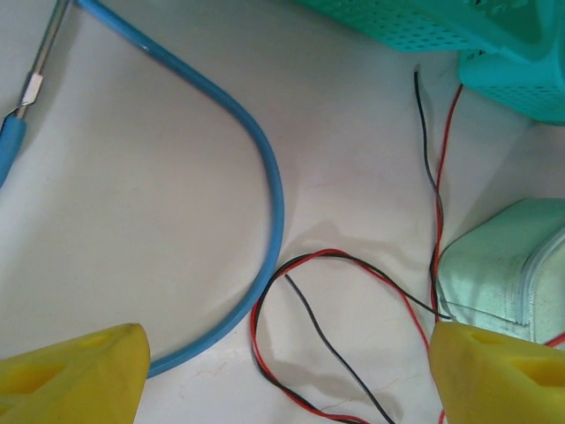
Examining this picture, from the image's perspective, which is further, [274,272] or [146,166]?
[274,272]

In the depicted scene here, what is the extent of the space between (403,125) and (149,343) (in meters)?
0.27

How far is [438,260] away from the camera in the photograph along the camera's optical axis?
353 mm

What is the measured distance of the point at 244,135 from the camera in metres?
0.24

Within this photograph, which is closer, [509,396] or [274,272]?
[509,396]

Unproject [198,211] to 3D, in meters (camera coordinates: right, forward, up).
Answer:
(-0.057, 0.231, 0.000)

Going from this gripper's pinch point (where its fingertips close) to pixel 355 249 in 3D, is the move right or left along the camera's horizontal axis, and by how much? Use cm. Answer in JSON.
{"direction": "right", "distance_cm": 6.1}

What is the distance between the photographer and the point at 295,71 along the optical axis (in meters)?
0.26

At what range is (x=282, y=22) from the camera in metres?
0.25

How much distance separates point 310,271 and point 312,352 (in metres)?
0.07

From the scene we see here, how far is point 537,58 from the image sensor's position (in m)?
0.23

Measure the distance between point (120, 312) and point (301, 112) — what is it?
187mm

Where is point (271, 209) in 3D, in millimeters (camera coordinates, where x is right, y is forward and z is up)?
(-9, 258, 1)

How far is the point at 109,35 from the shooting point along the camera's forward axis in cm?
19.9

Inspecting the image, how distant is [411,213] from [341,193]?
89 millimetres

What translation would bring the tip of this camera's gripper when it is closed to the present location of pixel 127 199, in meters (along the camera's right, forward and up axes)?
(-0.096, 0.116, 0.042)

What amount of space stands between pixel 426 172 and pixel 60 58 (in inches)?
12.08

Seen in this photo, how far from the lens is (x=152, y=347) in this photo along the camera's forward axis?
0.22m

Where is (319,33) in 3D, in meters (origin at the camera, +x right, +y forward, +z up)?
(0.028, 0.269, 0.139)

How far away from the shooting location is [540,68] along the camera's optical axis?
25.9 centimetres

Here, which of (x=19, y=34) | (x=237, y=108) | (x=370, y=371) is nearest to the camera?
(x=19, y=34)

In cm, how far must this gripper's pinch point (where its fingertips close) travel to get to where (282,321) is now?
18.3

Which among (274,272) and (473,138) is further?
(473,138)

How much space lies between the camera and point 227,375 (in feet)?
0.82

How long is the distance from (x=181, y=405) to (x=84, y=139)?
0.18m

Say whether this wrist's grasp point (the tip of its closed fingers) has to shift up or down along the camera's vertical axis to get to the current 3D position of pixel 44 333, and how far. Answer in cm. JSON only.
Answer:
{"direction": "down", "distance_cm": 3.4}

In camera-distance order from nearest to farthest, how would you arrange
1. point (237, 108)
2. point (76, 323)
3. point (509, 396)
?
point (509, 396) → point (76, 323) → point (237, 108)
